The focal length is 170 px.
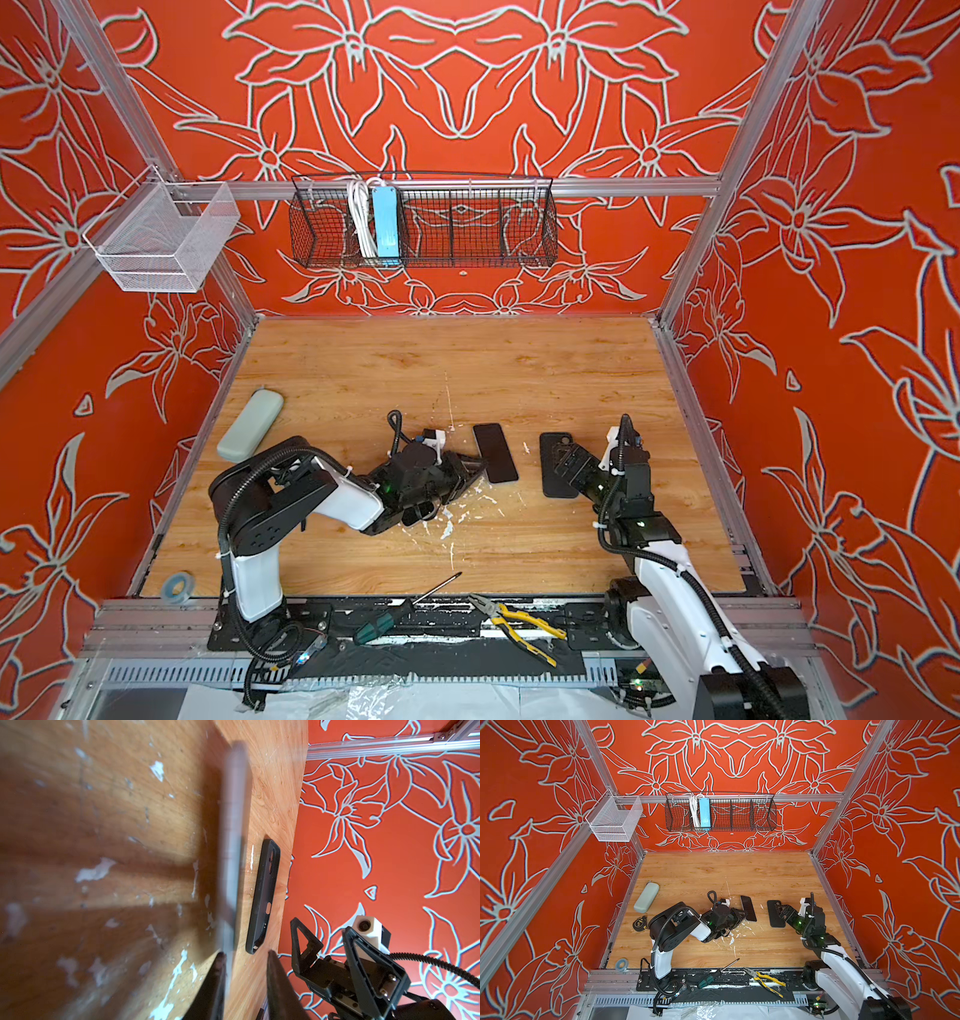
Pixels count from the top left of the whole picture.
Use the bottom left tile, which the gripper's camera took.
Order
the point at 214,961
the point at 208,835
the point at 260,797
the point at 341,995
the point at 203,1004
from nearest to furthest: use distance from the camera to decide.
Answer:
the point at 203,1004, the point at 214,961, the point at 208,835, the point at 260,797, the point at 341,995

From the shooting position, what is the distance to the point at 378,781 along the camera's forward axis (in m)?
0.553

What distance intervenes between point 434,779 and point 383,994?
63.8cm

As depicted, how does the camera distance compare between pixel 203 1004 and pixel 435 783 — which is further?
pixel 435 783

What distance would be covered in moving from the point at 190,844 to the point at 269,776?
0.547ft

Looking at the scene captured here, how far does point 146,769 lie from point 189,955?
3.99 inches

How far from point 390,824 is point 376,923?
0.410 metres

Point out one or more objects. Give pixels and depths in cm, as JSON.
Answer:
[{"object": "empty black phone case", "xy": [263, 896], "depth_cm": 24.2}]

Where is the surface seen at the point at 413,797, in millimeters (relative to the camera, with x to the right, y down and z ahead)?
(524, -195, 514)

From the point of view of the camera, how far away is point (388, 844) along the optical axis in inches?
20.73

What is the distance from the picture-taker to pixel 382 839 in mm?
534

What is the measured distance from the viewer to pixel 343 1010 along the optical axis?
8.99 inches

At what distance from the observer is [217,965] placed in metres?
0.086

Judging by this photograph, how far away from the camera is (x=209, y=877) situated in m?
0.120

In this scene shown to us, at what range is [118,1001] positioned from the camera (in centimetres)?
7.0

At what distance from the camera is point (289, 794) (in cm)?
36.6

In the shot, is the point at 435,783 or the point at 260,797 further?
the point at 435,783

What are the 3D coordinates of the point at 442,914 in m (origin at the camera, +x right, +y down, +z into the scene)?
(0.555, 0.129, 0.466)
